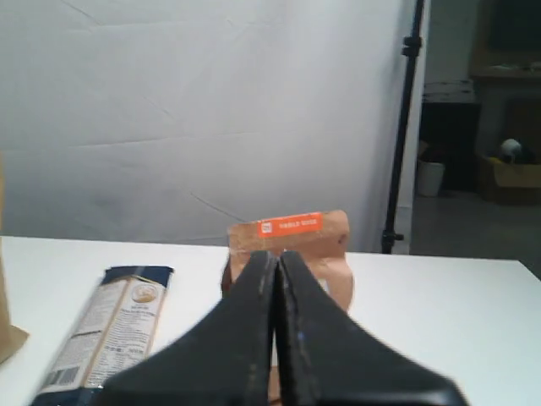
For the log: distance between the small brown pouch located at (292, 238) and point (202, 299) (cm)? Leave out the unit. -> 23.3
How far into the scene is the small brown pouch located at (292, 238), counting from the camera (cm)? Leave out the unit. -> 36.3
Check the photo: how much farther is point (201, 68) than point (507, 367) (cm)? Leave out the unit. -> 43.2
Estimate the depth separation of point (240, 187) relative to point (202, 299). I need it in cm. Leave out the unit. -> 40.5
